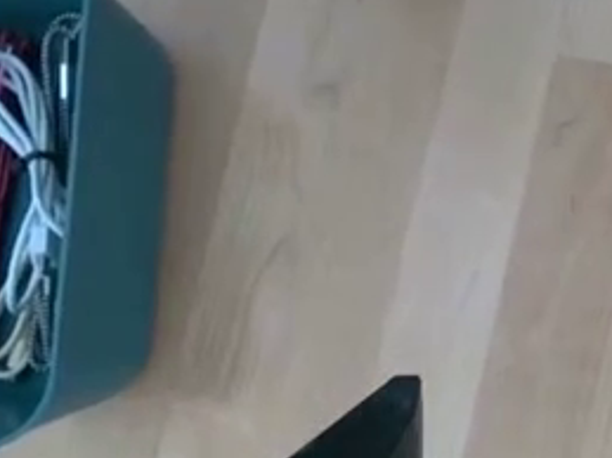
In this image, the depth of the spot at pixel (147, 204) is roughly 37.2 cm.
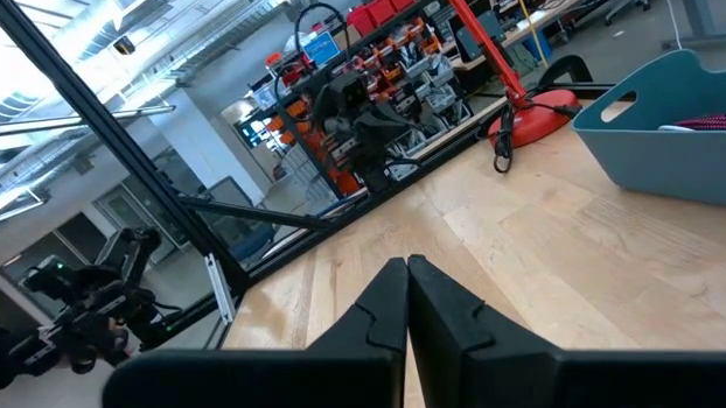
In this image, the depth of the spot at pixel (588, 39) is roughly 377.3 cm.
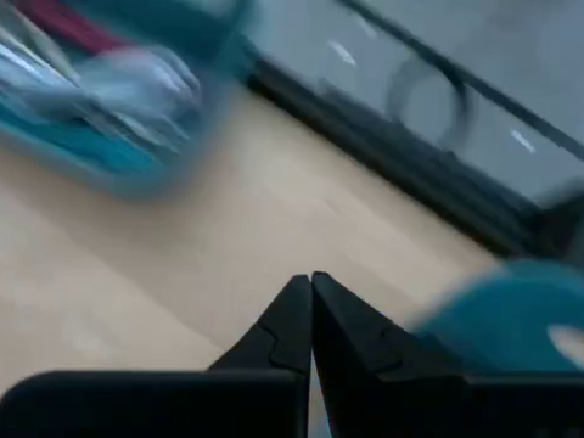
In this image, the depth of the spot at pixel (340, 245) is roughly 26.0 cm.
